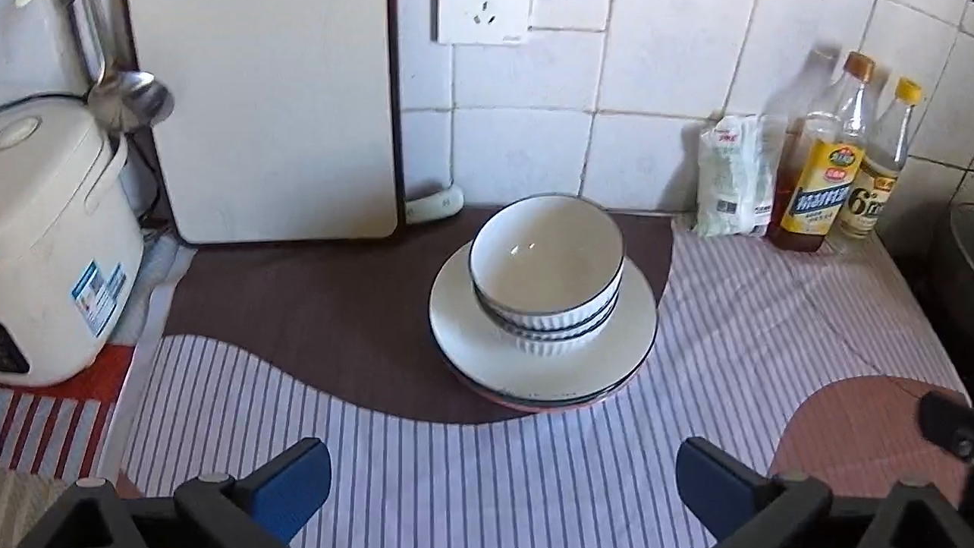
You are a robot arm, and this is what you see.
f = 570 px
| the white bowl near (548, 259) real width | 0.117 m. |
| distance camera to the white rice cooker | 0.344 m. |
